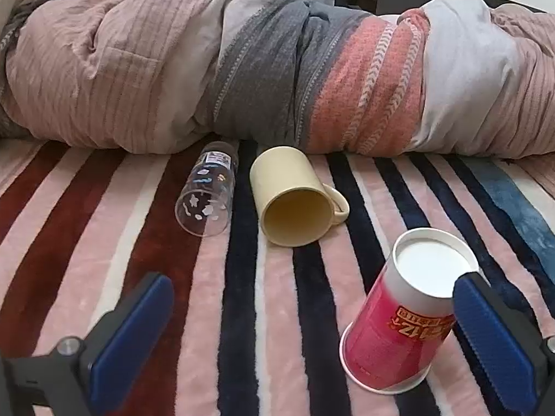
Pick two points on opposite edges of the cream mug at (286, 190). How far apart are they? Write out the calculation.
Physical size: about 12.0 cm
Edge pixels: (260, 154), (319, 237)
Size in pixels = sqrt((319 - 260)^2 + (237 - 154)^2) = 102 px
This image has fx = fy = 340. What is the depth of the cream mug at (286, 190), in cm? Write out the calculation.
Depth = focal length * physical size / size in pixels = 340 * 12.0 / 102 = 40.0 cm
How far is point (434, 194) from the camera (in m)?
0.449
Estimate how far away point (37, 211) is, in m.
0.339
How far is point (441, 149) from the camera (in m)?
0.502
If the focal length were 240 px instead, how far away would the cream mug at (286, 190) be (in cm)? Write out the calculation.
Depth = focal length * physical size / size in pixels = 240 * 12.0 / 102 = 28.2 cm
